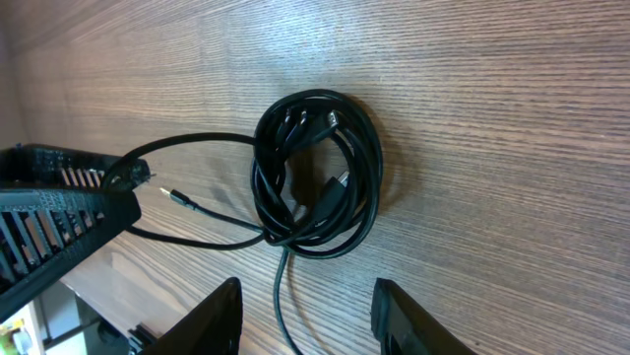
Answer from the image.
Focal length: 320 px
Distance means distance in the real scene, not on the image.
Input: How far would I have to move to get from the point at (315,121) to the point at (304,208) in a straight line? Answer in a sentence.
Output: distance from the point at (315,121) to the point at (304,208) is roughly 3.3 inches
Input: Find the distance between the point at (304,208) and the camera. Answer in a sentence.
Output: Relative to the camera, the point at (304,208) sits at a depth of 10.7 inches.
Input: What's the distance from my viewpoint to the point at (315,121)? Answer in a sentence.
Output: The point at (315,121) is at a depth of 8.6 inches.
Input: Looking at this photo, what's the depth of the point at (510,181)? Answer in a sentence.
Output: In camera coordinates, the point at (510,181) has a depth of 7.1 inches.
